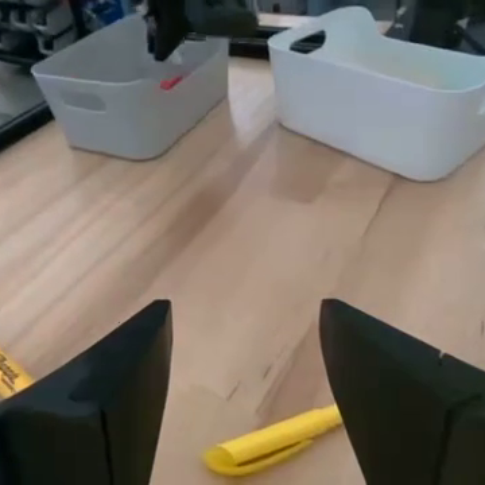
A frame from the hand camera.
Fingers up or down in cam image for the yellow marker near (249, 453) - down
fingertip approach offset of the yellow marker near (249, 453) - 0.06 meters
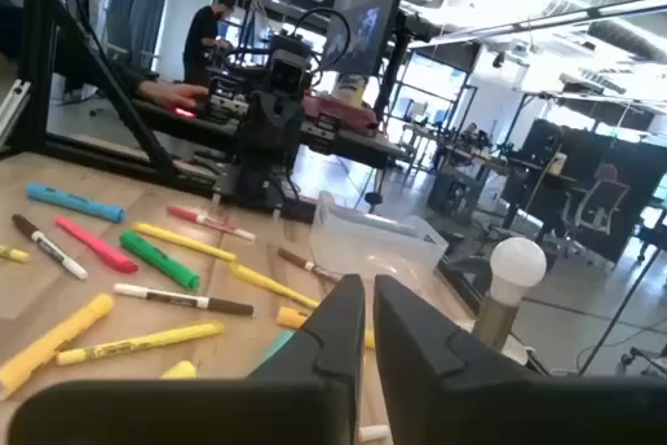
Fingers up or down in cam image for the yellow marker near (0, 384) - down
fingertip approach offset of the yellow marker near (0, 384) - 0.11 meters
